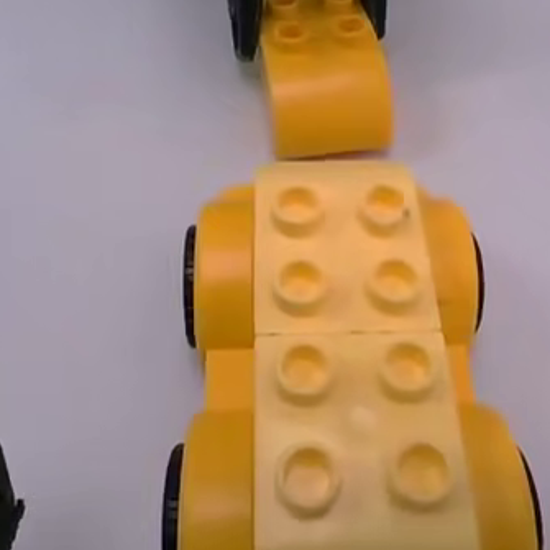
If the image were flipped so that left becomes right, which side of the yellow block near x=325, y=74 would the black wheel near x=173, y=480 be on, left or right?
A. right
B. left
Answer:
A
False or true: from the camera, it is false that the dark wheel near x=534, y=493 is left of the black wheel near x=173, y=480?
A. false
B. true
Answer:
B
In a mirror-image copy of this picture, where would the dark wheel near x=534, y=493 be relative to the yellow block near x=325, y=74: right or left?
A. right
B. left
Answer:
B
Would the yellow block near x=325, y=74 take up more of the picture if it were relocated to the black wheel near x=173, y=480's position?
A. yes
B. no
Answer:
A
